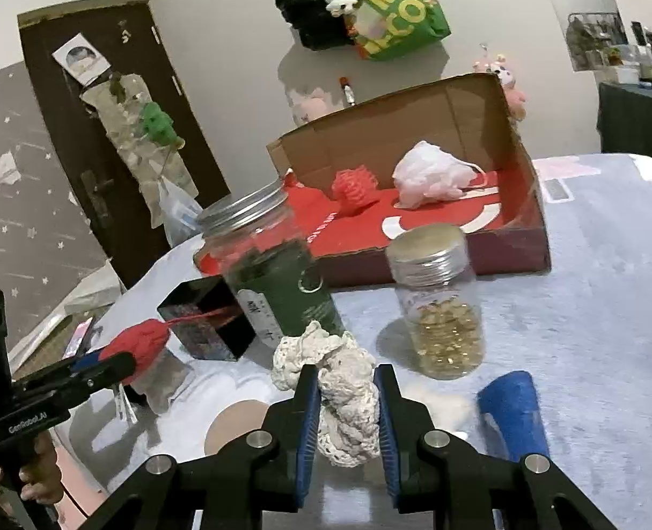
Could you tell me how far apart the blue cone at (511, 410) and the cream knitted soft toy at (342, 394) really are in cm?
8
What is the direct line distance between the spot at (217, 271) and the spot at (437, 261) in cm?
31
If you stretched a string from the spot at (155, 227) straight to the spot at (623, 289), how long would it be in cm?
154
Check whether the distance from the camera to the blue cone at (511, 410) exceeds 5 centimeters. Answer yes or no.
Yes.
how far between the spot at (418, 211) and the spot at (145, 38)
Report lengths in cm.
184
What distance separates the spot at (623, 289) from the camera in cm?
15
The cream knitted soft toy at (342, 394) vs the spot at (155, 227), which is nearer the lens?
cream knitted soft toy at (342, 394)
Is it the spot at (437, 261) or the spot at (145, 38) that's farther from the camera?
spot at (145, 38)
